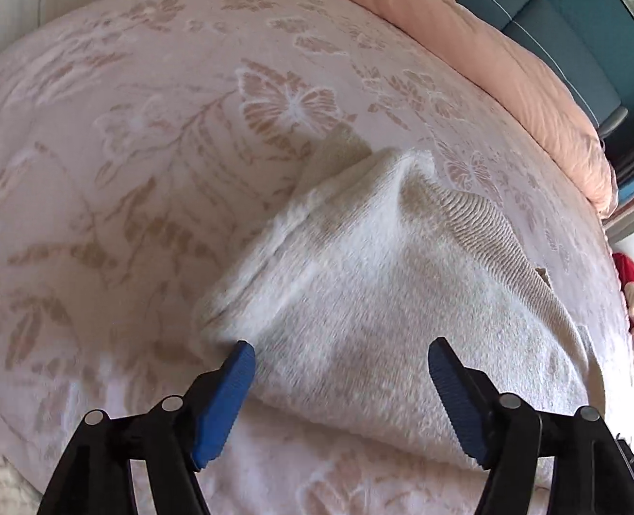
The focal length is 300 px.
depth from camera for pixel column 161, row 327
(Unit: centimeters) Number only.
14
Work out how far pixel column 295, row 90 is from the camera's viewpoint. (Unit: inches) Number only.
11
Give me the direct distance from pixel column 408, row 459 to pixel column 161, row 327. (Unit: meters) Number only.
0.18
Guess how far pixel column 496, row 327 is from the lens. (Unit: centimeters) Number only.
21
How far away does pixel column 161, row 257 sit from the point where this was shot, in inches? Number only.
6
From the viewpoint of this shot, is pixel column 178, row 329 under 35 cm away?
Yes
